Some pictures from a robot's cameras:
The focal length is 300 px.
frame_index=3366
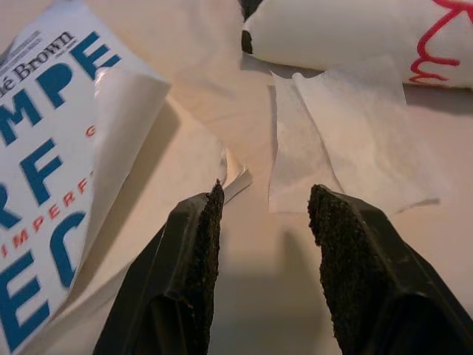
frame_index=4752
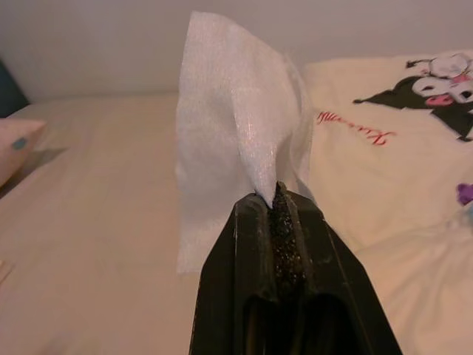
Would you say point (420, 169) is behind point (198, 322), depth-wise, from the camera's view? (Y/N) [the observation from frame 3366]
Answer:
Y.
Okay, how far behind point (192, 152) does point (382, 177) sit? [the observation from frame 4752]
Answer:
31.1 centimetres.
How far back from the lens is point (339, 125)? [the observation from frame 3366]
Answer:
17.8 centimetres.
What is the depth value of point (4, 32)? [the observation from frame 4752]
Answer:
95.9 centimetres.
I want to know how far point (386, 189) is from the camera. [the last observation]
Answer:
41.3 centimetres.
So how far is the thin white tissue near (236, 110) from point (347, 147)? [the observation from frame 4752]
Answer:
42.8 centimetres.
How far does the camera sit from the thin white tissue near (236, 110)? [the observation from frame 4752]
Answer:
10.4 centimetres.
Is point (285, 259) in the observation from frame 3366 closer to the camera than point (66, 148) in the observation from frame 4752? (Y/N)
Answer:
Y.
